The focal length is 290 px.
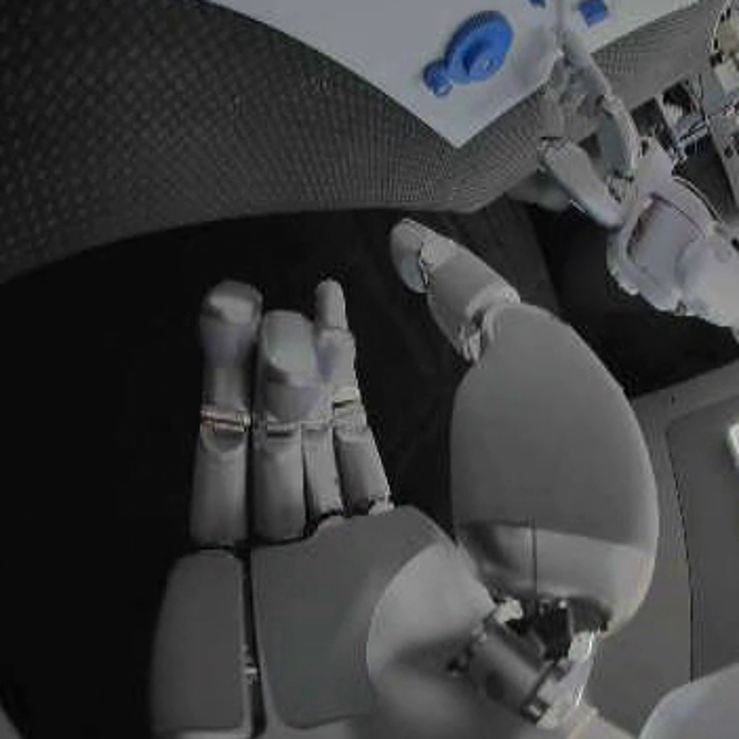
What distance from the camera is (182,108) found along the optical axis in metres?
0.121

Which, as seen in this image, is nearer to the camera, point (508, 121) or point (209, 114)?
point (209, 114)

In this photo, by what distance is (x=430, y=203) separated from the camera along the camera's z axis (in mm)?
489

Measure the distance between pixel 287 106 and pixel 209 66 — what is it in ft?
0.217

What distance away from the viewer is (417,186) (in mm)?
404

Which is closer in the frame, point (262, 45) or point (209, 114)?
point (262, 45)

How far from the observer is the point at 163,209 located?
180 mm

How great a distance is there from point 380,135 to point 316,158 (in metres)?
0.067

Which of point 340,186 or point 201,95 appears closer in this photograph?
point 201,95

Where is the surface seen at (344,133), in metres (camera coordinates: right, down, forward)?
(-0.026, -0.169, 0.221)

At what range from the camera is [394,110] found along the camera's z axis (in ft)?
0.717

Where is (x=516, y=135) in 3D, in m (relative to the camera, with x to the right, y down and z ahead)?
(0.235, -0.303, 0.358)

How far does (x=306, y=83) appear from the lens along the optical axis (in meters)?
0.153

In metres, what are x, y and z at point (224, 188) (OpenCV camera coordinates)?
(-0.126, -0.120, 0.205)

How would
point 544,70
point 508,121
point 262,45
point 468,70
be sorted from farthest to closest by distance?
point 508,121 → point 544,70 → point 468,70 → point 262,45

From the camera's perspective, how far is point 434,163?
355 millimetres

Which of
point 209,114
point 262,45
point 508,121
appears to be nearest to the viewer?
point 262,45

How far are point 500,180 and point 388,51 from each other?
20.19 inches

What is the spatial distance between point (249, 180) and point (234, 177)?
1.6 cm

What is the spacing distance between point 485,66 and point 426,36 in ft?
0.187

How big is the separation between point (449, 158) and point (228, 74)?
331 millimetres

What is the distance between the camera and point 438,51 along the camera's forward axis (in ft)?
0.521

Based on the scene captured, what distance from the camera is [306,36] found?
0.383 feet
